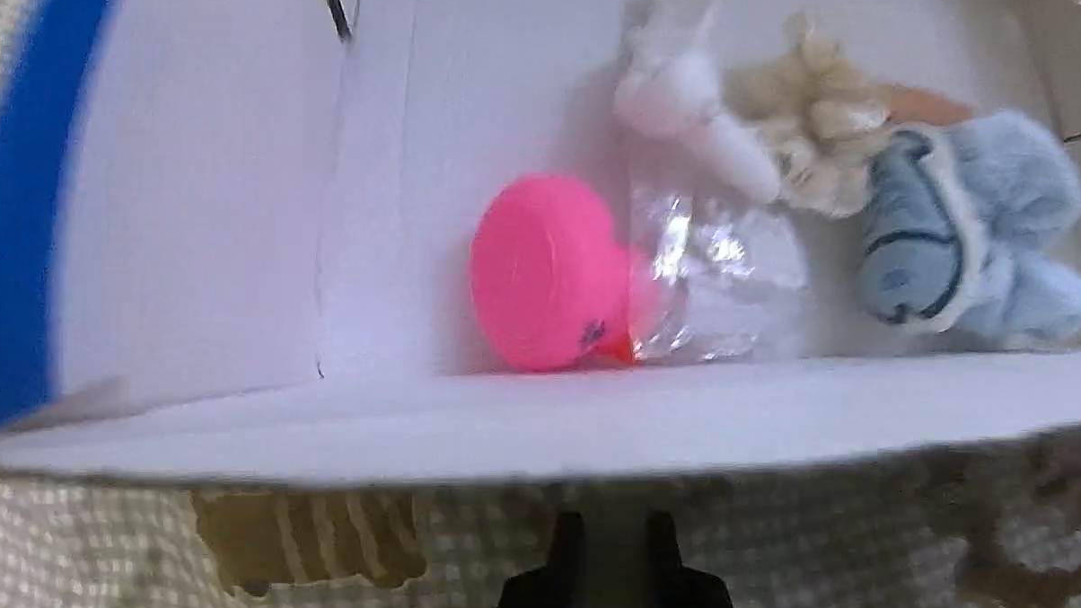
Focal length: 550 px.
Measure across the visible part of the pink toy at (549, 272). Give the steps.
Real span ≈ 4.0 cm
Edges: (468, 276), (641, 268)
Span in the image = √((641 - 468)² + (276 - 268)²) = 173 px
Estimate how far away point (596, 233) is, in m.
0.11
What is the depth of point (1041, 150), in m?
0.13
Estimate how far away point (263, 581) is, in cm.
11.1
